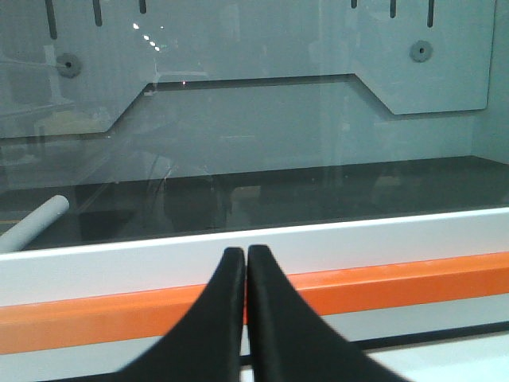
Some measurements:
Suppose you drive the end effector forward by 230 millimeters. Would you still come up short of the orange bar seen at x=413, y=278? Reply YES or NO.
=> NO
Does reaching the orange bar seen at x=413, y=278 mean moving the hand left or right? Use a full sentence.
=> To center on the orange bar seen at x=413, y=278, the arm must translate right.
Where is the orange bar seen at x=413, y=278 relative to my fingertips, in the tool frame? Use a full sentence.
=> In the gripper's frame, the offset from the fingertips to the orange bar seen at x=413, y=278 is 125 millimeters right, 105 millimeters down and 135 millimeters forward.
